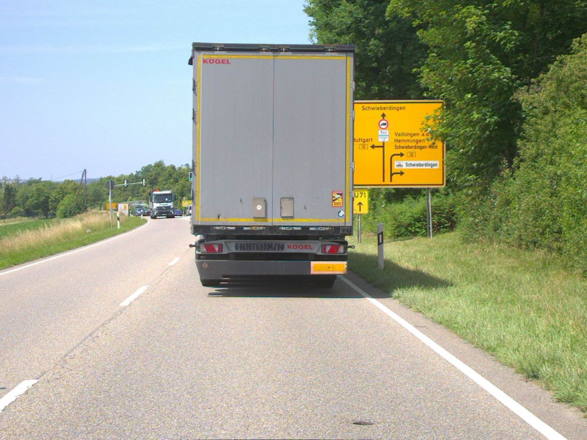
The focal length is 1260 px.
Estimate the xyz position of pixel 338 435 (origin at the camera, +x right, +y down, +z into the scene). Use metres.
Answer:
(0.30, 1.42, 8.32)

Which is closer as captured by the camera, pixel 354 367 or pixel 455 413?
pixel 455 413

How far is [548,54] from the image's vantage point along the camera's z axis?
3480 cm

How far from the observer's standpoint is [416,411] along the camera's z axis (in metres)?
9.24

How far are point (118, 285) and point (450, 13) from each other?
19.7 meters

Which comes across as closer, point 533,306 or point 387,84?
point 533,306

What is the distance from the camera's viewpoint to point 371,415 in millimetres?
9100

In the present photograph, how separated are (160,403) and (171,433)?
1208 mm

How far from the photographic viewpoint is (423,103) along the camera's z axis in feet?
144

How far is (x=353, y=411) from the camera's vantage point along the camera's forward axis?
9.27 meters

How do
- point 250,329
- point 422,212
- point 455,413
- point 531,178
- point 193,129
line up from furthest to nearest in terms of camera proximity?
1. point 422,212
2. point 531,178
3. point 193,129
4. point 250,329
5. point 455,413

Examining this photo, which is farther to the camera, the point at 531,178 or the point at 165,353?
the point at 531,178

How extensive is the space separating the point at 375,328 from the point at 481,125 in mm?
20586

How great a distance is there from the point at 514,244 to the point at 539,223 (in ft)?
8.95

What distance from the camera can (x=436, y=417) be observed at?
907cm

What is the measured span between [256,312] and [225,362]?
5.44 meters

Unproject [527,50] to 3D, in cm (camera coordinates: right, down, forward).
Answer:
(631, -456, 3413)

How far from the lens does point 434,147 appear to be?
43903 mm

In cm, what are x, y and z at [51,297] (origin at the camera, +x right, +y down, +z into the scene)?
(-396, 126, 2046)

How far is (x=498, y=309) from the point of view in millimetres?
17148

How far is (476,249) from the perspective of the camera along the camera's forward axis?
34691mm

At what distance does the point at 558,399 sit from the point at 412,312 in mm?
7850

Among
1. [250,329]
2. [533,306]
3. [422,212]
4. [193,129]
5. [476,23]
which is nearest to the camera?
[250,329]
